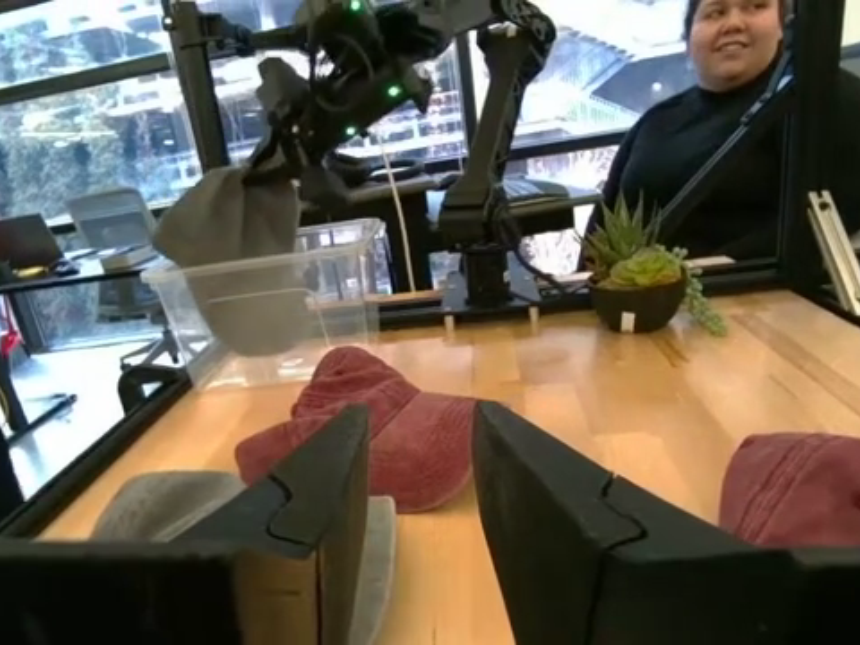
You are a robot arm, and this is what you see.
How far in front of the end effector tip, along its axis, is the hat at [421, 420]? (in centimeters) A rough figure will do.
about 29 cm
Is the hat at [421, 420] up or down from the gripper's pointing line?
down
